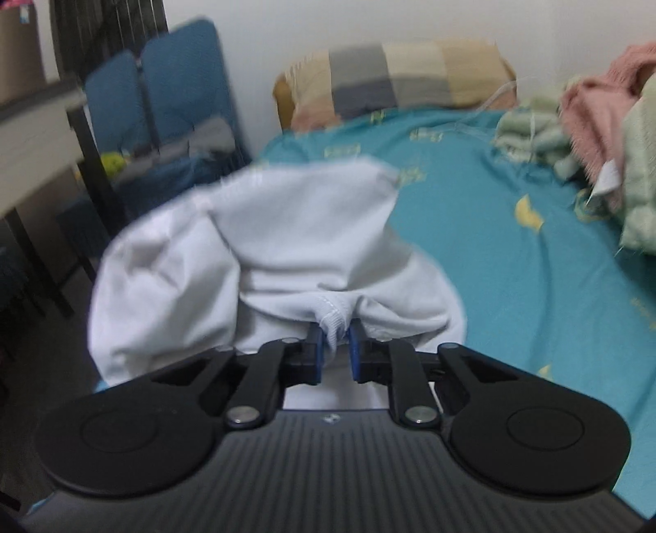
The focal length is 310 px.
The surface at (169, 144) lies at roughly nine hundred forty-one millimetres from the camera.
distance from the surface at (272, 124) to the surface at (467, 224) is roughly nine hundred eighty-eight millimetres
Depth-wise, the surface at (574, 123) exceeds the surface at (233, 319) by one hundred eighty-four millimetres.
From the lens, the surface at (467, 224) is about three hundred twelve millimetres away.
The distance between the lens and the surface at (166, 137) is one thousand thirty-eight millimetres.
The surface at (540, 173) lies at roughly four hundred thirty-three millimetres from the camera.
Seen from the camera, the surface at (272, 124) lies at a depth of one thousand ninety-one millimetres.
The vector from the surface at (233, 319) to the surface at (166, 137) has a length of one thousand one hundred ninety-nine millimetres.
